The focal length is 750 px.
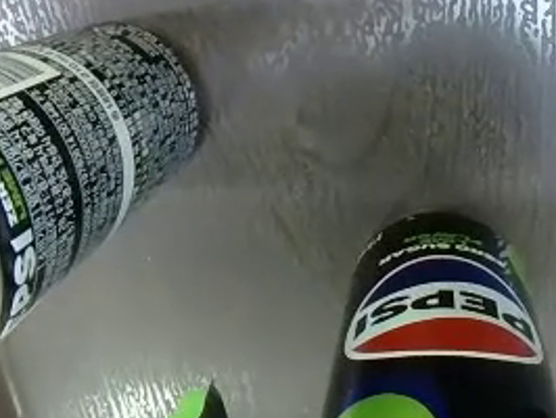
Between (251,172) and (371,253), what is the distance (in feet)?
0.144

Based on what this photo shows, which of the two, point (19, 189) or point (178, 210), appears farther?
point (178, 210)

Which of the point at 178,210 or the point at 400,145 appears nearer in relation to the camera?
the point at 400,145

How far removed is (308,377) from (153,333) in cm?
5.5

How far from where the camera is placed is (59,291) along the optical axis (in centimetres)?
25.8

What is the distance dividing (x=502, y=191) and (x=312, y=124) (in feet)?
0.195

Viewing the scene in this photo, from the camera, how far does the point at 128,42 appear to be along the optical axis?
7.68 inches

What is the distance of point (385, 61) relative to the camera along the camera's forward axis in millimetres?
209

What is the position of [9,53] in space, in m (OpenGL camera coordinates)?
(-0.060, 0.033, -0.157)

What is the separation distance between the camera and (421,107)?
21.1 centimetres

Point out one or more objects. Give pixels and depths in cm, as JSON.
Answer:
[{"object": "brown tray", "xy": [318, 44], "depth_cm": 21.1}, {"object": "upright can", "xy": [439, 347], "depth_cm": 14.1}]

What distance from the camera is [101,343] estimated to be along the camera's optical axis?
10.30 inches

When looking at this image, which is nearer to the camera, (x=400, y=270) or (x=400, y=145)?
(x=400, y=270)

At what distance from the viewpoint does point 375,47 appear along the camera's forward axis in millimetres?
208

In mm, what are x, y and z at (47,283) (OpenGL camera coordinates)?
(-44, -14, -139)

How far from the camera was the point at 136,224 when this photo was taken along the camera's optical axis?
24.3 centimetres

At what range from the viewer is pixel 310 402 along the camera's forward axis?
0.828 feet

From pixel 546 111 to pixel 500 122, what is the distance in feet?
0.045
